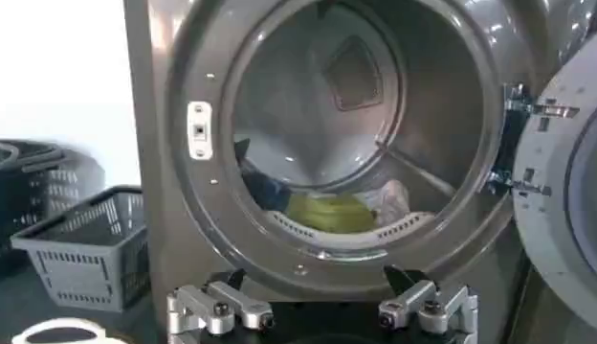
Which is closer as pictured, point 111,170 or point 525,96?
point 525,96

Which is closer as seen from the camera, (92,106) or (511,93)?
(511,93)

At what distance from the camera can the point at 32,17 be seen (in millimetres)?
576

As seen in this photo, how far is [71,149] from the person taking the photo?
24.96 inches

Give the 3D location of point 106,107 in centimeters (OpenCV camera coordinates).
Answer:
(-37.9, -12.6, 62.1)

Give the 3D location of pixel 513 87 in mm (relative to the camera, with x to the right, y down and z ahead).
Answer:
(177, -69, 260)

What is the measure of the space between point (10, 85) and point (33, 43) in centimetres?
9.9

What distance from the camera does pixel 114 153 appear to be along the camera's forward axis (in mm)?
634

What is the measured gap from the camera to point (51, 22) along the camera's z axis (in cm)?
57.9

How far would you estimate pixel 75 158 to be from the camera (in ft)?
2.092

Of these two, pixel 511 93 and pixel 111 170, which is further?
pixel 111 170

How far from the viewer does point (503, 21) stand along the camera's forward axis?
246 mm

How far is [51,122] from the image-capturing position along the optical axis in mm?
631

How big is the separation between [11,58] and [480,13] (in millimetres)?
776

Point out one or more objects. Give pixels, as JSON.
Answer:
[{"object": "green garment", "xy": [329, 209]}]

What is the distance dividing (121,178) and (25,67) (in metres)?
0.270

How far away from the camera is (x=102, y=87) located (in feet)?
1.999
